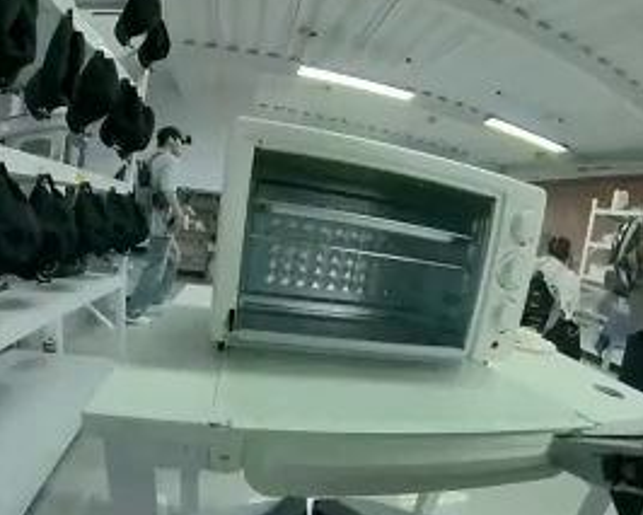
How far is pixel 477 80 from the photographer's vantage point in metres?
3.76

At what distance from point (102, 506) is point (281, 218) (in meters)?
1.13

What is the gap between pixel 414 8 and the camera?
2.76 m

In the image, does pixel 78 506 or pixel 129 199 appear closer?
pixel 78 506

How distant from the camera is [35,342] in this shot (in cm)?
152.9

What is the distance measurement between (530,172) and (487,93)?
5.668 ft

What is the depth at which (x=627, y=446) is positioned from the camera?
0.590ft

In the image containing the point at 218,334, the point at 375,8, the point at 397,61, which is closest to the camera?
the point at 218,334

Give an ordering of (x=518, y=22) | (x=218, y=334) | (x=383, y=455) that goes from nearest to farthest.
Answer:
1. (x=383, y=455)
2. (x=218, y=334)
3. (x=518, y=22)

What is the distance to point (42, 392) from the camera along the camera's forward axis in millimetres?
1165

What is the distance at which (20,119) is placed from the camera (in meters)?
1.13

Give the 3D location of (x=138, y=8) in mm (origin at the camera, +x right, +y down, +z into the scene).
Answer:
(-650, -947, 1171)

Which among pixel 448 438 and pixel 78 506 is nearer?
pixel 448 438

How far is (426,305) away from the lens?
487 millimetres

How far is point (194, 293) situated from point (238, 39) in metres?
3.87

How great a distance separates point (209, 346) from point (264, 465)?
0.21 metres

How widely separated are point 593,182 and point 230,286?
17.984 ft

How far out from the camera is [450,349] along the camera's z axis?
48.0 cm

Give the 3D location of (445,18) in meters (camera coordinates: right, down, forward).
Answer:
(1.026, -2.013, 2.794)

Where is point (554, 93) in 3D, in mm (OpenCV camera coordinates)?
(2452, -1814, 3487)

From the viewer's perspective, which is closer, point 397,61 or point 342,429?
point 342,429

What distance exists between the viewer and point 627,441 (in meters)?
0.19

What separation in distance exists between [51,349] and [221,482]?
1102mm
